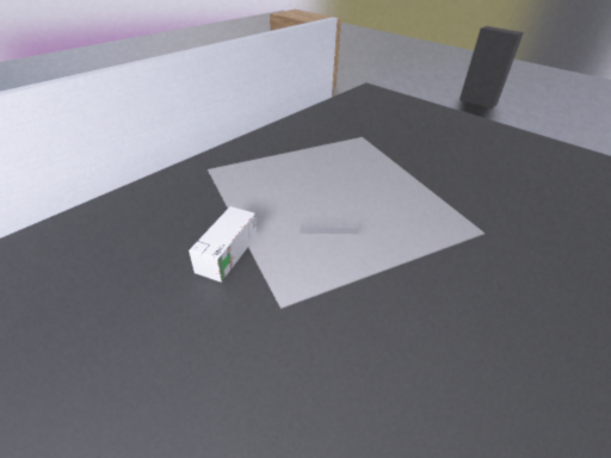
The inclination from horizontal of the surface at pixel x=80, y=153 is 90°.
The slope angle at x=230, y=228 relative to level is 0°.
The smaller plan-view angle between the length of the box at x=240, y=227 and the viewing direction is 20°.
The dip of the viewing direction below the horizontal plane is 40°.
